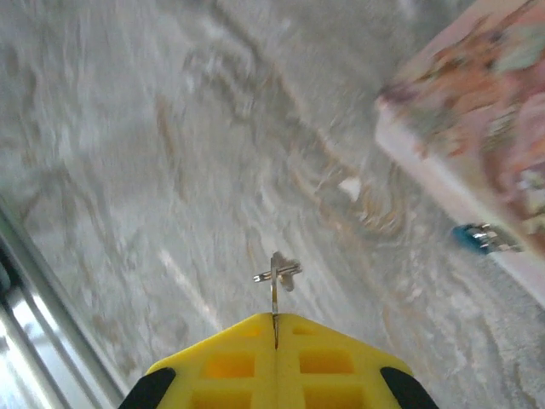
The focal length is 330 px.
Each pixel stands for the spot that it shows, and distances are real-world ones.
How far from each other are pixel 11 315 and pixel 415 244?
0.432m

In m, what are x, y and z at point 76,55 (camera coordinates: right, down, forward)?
(-0.234, -0.176, 0.389)

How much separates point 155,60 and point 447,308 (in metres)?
0.377

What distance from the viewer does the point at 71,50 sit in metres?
0.392

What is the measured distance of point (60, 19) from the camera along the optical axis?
401mm

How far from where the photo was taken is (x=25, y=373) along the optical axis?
35.4 cm

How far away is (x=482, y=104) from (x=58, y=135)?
1.376 ft

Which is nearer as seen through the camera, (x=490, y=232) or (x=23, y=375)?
(x=490, y=232)

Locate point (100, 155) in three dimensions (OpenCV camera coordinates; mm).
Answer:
(-192, -55, 366)

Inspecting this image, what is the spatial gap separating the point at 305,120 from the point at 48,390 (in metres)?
0.384

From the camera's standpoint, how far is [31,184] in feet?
1.256

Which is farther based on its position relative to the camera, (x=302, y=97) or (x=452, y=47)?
(x=302, y=97)

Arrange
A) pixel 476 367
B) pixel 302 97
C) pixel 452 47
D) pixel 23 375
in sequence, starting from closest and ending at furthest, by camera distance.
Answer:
pixel 452 47
pixel 476 367
pixel 302 97
pixel 23 375

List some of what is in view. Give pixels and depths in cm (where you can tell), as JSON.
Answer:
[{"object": "padlock", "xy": [477, 239], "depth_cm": 23.3}, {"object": "small silver key", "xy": [277, 274]}]

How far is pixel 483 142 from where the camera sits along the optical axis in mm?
202

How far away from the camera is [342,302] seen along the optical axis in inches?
11.46

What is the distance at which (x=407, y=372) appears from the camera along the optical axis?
0.062 m

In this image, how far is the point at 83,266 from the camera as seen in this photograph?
13.97 inches
